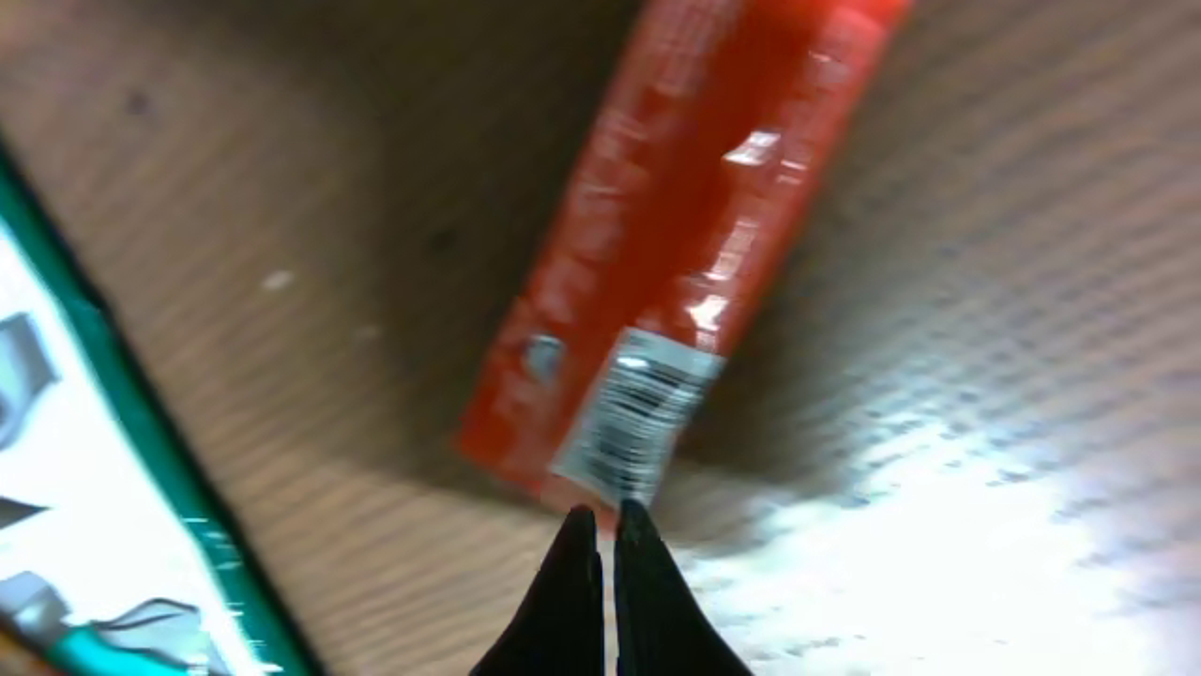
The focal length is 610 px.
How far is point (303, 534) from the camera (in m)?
0.12
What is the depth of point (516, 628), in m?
0.06
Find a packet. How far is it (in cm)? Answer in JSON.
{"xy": [740, 81], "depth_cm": 7.3}
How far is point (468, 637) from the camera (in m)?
0.12
